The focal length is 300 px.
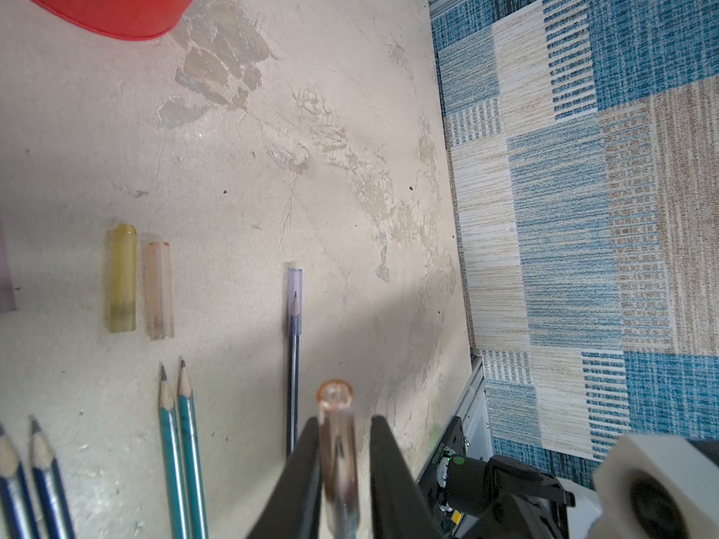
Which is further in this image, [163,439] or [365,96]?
[365,96]

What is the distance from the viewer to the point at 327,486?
0.243 feet

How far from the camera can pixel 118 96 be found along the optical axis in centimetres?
14.8

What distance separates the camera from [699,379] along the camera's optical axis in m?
0.499

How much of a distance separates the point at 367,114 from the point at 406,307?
0.758 ft

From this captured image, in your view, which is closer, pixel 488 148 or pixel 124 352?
pixel 124 352

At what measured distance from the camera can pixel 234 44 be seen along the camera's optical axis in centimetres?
21.0

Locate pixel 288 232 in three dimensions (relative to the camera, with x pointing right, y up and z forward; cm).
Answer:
(-5.7, 2.8, 23.8)

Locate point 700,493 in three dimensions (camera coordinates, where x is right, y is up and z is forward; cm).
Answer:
(9.7, -6.0, 9.1)

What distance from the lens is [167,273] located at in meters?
0.161

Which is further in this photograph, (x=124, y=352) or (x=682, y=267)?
(x=682, y=267)

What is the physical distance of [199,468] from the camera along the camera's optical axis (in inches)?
6.59

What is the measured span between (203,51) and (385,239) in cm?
24.7

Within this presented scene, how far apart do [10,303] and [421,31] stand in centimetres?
64.6

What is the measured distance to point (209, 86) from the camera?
191 millimetres

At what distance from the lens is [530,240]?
59.8 cm

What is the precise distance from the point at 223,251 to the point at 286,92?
0.474ft

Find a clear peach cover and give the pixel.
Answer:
(334, 397)
